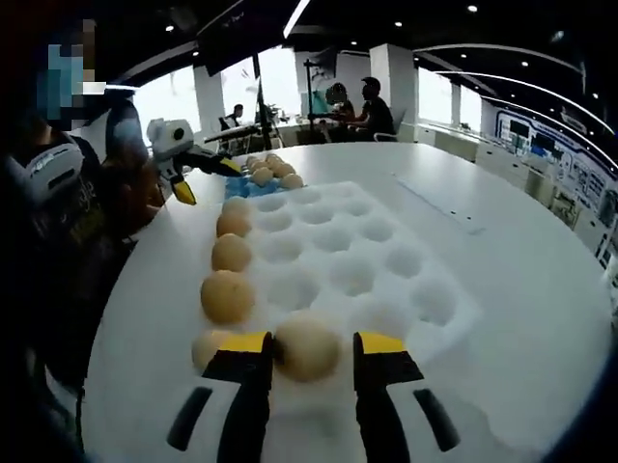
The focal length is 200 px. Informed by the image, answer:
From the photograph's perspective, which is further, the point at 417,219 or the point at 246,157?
the point at 246,157

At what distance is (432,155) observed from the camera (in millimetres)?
701

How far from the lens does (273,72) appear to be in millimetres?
3317

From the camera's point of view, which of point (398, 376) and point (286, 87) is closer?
point (398, 376)

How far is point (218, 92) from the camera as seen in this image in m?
3.362

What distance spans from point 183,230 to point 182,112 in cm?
495.7

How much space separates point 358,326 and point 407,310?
0.136 ft

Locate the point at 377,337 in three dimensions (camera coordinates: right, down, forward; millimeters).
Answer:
(35, 53, 99)

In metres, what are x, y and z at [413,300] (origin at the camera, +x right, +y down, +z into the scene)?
(0.080, 0.049, 0.143)

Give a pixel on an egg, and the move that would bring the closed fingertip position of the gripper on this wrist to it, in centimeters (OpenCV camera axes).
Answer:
[306, 347], offset (-1.4, 0.4, -2.7)

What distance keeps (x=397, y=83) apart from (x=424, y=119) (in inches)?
59.99

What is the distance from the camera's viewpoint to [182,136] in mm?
275

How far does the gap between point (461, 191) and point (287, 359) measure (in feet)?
1.706

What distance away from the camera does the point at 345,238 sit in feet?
0.702

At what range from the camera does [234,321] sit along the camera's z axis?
0.427 feet

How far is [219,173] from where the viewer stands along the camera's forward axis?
0.328 m

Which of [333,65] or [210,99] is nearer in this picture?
[333,65]

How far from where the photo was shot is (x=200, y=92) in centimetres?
320.1
